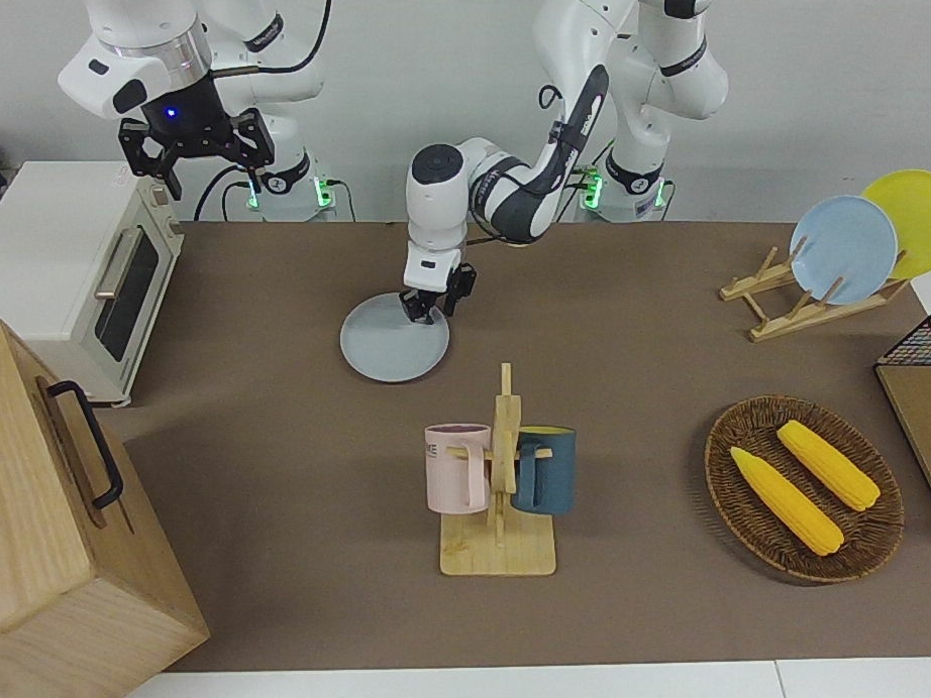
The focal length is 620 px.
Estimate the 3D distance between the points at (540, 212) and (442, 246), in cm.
15.1
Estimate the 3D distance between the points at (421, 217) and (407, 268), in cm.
9.0
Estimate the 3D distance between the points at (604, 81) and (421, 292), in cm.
41.7
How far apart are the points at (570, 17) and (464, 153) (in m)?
0.22
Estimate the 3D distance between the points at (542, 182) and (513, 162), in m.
0.06
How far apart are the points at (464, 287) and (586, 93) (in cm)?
38.7
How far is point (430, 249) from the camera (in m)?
0.91
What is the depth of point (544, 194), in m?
0.85
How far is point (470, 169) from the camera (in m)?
0.86
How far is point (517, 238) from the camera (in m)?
0.88
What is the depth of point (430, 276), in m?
0.91
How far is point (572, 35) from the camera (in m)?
0.81
